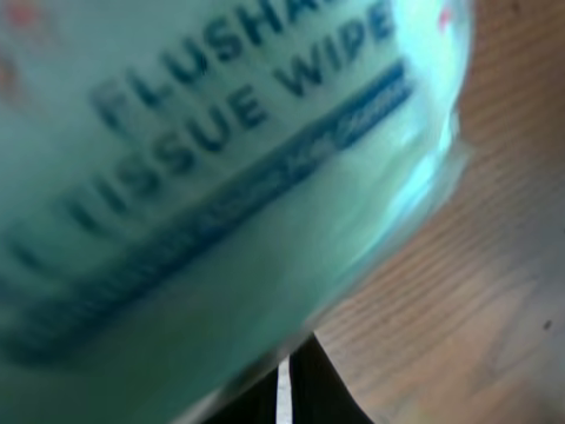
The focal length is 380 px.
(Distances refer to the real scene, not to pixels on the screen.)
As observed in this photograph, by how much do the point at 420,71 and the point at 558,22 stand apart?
61 mm

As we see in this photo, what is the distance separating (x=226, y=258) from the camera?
77 millimetres

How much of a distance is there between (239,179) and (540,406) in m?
0.25

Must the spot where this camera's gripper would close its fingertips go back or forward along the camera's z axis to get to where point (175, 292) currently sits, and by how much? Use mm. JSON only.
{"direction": "back", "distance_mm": 20}

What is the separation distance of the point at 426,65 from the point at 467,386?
0.471 ft

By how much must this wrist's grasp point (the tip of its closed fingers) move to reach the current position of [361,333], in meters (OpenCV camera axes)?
(0.026, 0.003, 0.021)

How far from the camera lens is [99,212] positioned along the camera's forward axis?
6.4cm

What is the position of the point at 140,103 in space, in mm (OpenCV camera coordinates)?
(-23, -17, 60)

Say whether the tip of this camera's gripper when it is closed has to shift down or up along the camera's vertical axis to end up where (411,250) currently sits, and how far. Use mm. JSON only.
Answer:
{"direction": "up", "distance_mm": 23}

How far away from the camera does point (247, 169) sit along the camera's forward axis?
7.3 centimetres

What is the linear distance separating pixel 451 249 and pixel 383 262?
3.0 centimetres

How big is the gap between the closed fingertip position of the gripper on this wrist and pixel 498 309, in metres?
0.11

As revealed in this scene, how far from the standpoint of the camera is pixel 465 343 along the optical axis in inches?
5.96

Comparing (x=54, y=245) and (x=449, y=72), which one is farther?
(x=449, y=72)

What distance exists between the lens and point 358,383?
0.12 m

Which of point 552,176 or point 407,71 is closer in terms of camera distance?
point 407,71

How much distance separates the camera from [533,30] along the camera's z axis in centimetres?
10.7

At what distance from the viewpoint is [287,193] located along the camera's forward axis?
0.08 metres

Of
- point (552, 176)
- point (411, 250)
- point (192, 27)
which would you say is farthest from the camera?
point (552, 176)

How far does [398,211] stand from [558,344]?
0.566 feet

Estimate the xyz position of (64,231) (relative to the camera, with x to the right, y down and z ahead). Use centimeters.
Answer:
(-3.6, 0.3, 6.2)

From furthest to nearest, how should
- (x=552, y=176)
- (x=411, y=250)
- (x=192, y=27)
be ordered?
(x=552, y=176) > (x=411, y=250) > (x=192, y=27)

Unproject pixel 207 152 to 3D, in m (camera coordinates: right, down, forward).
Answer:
(-0.013, -0.011, 0.068)

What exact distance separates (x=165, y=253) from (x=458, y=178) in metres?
0.09

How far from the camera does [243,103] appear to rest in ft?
0.22

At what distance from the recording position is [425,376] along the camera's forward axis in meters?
0.14
